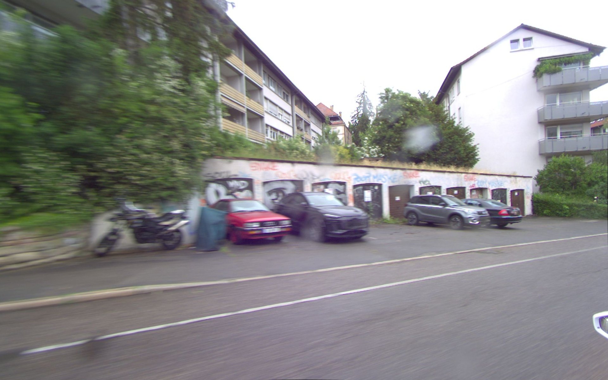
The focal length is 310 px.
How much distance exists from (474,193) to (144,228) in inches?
870

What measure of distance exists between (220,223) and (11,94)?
5.01 m

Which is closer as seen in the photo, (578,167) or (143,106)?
(143,106)

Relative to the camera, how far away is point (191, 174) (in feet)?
32.6

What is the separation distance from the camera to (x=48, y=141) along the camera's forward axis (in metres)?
7.04

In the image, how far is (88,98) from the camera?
762 cm

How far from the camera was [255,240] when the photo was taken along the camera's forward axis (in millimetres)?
9778

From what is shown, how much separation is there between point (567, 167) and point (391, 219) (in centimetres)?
1946

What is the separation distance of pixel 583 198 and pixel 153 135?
29.1m

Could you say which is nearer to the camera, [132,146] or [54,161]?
[54,161]

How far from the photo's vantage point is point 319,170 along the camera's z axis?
15520 mm

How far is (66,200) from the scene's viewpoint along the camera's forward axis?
23.3ft

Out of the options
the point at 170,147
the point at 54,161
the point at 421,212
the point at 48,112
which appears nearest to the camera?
the point at 54,161

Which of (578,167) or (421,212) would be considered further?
(578,167)

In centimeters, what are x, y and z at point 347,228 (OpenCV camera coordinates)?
(132, 113, 1007)

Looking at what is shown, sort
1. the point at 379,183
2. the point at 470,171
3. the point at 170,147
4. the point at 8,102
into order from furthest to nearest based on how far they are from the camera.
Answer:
the point at 470,171, the point at 379,183, the point at 170,147, the point at 8,102

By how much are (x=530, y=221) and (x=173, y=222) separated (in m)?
19.3

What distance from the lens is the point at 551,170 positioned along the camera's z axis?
27161mm

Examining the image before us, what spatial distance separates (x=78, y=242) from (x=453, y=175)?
20.5m

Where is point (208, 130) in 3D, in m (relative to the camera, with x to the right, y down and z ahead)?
(-3.67, -2.22, 11.69)

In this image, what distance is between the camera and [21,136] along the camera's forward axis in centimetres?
670

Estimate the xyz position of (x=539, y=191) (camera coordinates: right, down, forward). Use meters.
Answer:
(19.20, -0.04, 25.67)

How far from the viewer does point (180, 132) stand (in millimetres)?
9268
